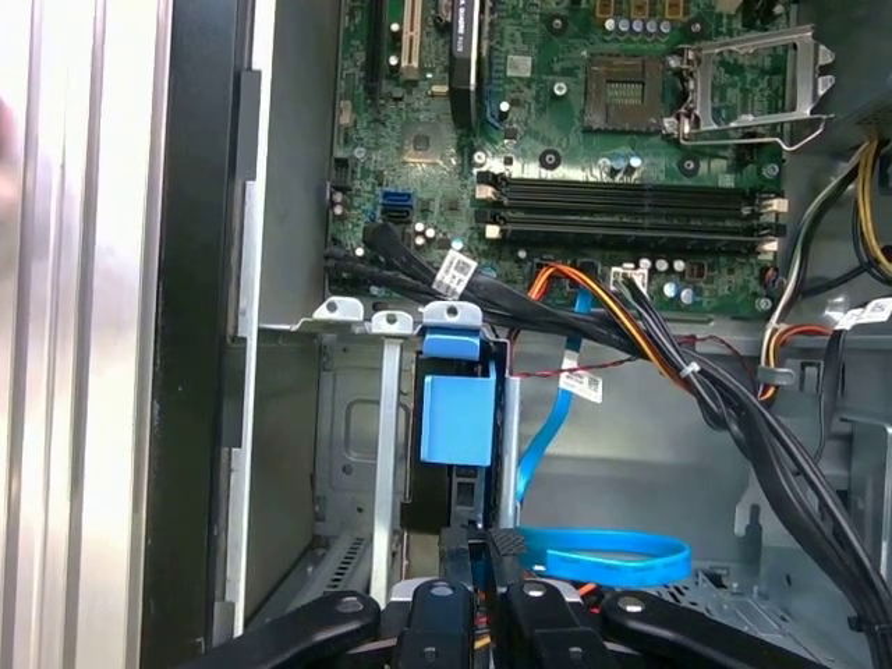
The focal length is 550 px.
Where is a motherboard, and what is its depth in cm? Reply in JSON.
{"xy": [506, 128], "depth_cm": 30.2}
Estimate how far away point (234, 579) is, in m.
0.16
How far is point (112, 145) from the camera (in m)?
0.34
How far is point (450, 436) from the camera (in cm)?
16.3
